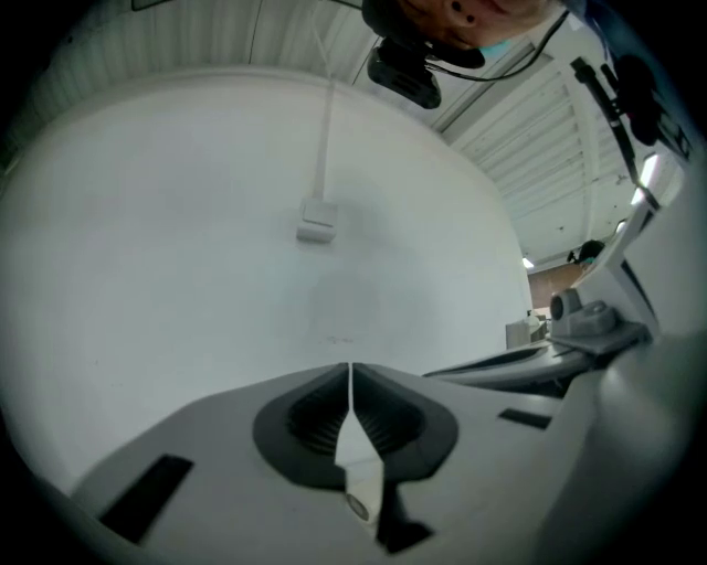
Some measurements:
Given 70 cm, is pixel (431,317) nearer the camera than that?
Yes
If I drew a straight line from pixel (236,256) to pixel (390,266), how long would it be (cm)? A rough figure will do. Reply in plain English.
The distance is about 36 cm.
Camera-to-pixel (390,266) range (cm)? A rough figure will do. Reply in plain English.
It's 44 cm away.
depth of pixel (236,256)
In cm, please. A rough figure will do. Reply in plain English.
Maybe 29 cm.
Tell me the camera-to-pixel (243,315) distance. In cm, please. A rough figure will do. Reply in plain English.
About 27 cm from the camera.
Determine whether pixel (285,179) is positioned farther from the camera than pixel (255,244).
Yes
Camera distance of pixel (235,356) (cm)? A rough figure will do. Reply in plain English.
25 cm, roughly.
